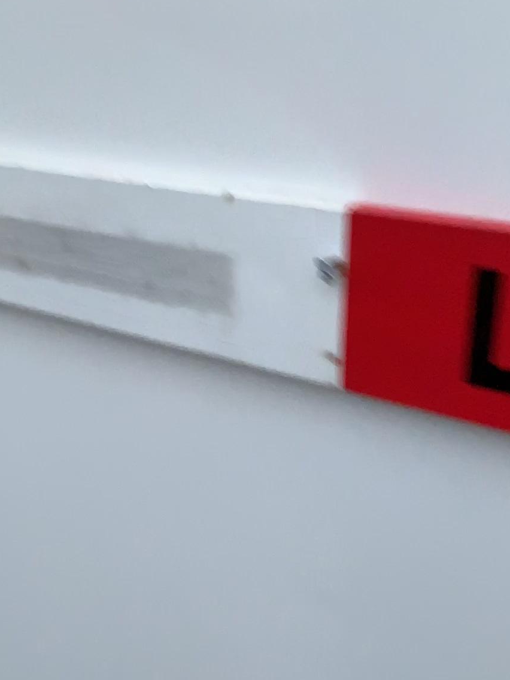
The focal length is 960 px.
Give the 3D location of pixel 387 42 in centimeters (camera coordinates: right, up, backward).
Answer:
(9, 20, -67)

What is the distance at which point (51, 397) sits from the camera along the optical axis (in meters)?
0.99

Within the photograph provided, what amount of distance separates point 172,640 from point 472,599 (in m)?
0.37

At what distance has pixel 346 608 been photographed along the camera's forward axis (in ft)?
2.82

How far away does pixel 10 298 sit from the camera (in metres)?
0.95

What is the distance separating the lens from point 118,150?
839mm

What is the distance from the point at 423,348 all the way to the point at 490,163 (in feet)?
0.45

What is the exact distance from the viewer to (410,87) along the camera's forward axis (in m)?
0.68

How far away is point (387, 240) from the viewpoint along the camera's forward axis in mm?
701

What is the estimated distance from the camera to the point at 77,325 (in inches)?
36.3

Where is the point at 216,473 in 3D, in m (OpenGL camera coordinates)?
(-0.04, -0.13, -0.90)

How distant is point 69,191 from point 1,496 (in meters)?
0.42

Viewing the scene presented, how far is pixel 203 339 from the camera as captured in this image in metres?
0.82

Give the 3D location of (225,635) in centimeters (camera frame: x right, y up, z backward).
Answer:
(-3, -30, -96)

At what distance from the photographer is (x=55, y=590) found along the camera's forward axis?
3.61 feet

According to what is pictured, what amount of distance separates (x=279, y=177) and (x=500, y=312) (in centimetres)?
20

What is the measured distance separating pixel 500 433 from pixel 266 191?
0.84ft
